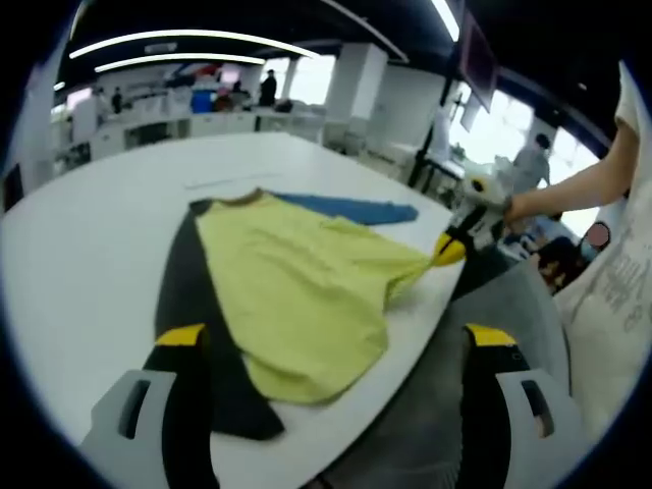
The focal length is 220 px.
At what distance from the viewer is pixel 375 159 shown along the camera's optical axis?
15.056ft

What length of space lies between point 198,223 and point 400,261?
361 mm

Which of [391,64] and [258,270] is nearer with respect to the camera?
[258,270]

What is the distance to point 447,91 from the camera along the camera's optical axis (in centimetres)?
73.8

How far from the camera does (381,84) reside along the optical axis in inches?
168.14

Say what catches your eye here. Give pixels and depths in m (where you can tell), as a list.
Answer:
- white table (92, 255)
- dark sleeve (188, 295): 0.212 m

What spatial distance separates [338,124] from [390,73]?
8.380 feet

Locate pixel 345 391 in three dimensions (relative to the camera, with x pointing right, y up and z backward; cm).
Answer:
(1.2, -16.1, -18.4)

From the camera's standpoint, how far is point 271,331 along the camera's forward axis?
216 mm

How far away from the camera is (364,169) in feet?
2.873

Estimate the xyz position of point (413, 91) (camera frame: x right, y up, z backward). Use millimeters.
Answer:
(1827, 3383, -3942)

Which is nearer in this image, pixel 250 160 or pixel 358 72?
pixel 250 160

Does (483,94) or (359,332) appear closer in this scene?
(359,332)

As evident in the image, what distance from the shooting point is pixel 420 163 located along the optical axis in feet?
3.107

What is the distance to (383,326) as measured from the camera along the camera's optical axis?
0.856 feet

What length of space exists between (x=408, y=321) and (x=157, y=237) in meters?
0.429

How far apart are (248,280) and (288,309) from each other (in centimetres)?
6.8

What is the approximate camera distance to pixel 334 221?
0.437m
